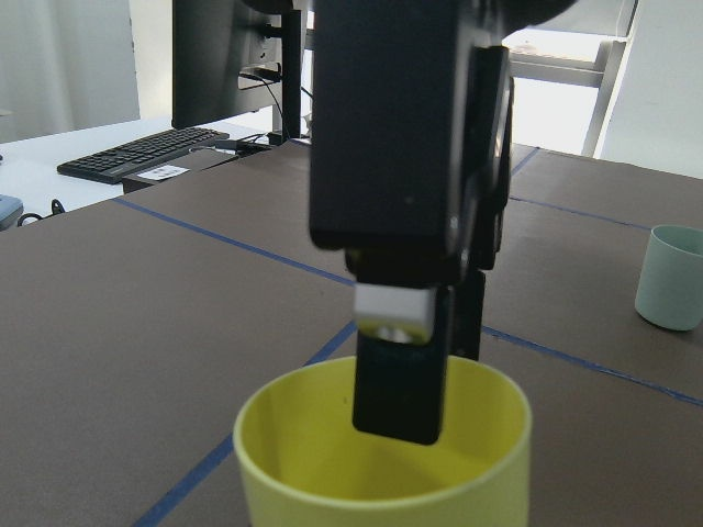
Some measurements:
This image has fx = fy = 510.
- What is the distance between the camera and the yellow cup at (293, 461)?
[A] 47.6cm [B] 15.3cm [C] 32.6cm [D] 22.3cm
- [B] 15.3cm
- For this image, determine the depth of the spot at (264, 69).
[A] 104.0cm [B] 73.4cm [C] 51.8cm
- [A] 104.0cm
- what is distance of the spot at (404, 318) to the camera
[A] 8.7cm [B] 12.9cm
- [B] 12.9cm
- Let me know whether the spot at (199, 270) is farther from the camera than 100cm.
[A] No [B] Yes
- [A] No
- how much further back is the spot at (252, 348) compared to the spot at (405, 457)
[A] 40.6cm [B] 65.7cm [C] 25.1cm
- [C] 25.1cm
